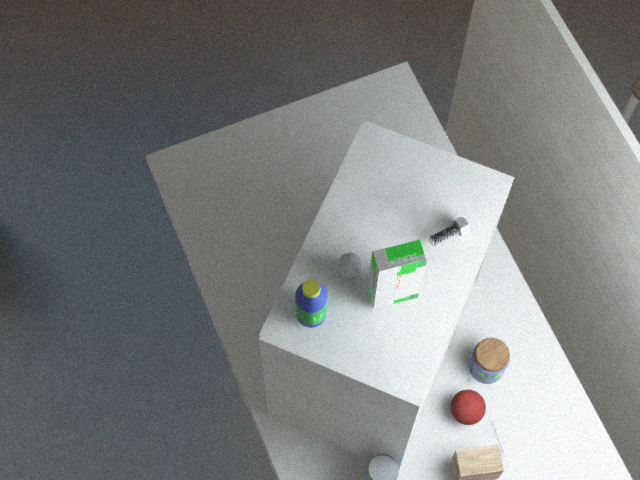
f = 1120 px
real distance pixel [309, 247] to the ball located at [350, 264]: 0.10 metres.
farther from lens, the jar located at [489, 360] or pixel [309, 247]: The jar located at [489, 360].
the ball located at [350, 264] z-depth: 2.00 metres.
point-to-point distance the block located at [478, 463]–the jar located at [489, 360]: 0.22 metres.
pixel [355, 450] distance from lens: 2.39 metres.
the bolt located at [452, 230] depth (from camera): 2.05 metres.
